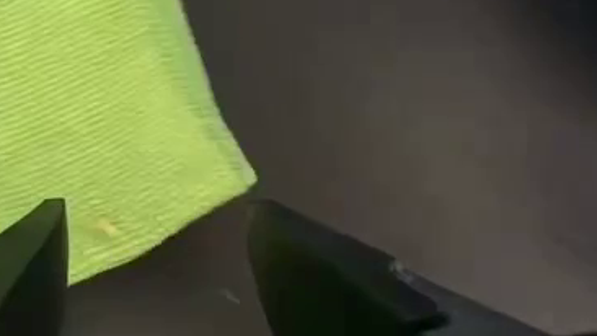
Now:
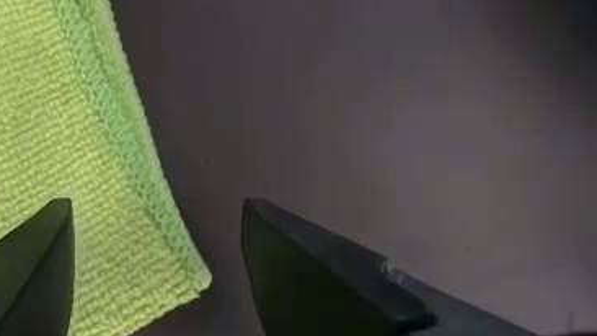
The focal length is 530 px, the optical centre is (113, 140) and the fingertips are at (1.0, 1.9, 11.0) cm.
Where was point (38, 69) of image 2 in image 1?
[120, 22]
